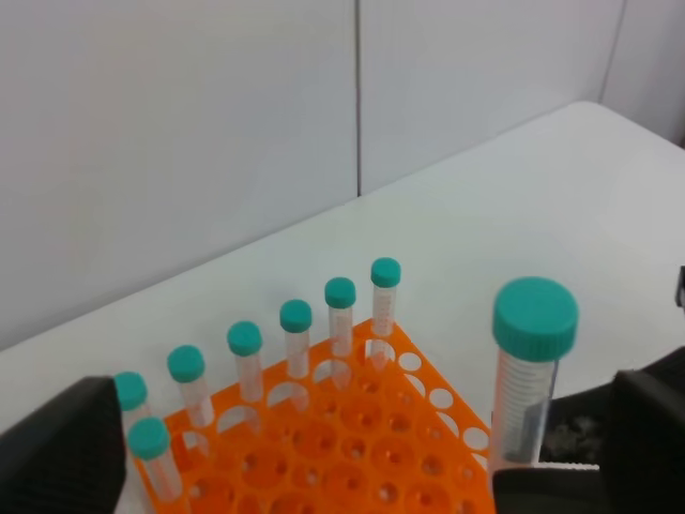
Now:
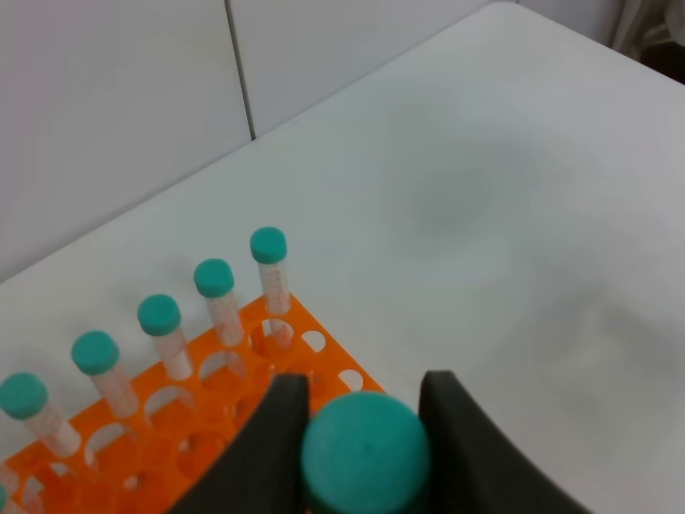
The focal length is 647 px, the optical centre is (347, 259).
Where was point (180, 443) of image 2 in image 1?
[293, 431]
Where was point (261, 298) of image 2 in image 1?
[369, 320]
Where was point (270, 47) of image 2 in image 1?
[386, 120]
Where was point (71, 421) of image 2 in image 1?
[212, 397]
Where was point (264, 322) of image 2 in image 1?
[368, 343]
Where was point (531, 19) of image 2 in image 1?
[614, 119]
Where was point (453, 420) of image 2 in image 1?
on the gripper
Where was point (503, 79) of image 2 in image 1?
[586, 167]
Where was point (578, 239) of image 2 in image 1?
[650, 311]
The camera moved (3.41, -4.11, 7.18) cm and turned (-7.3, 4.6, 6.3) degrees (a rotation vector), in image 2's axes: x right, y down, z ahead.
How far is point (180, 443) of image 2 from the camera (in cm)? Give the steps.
Match in image 1: (293, 431)
Lens distortion: small
Without the rotation = (293, 431) rotated by (7.3, -4.6, -6.3) degrees = (257, 354)
Parallax in y = 354 - 443 = -89 px
Pixels from centre = 354 - 259 = 95 px
Depth = (focal length * move down - pixels from centre * move ahead) / parallax = (647 * (-4.11) - 95 * 7.18) / (-89) = (-2659.17 - 682.1) / (-89) = -3341.27 / (-89) = 37.5 cm
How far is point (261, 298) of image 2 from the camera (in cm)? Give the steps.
Match in image 1: (369, 320)
Lens distortion: small
Without the rotation = (369, 320) rotated by (7.3, -4.6, -6.3) degrees = (319, 238)
Parallax in y = 238 - 298 = -60 px
Pixels from centre = 238 - 259 = -21 px
Depth = (focal length * move down - pixels from centre * move ahead) / parallax = (647 * (-4.11) - (-21) * 7.18) / (-60) = (-2659.17 - (-150.78)) / (-60) = -2508.39 / (-60) = 41.8 cm
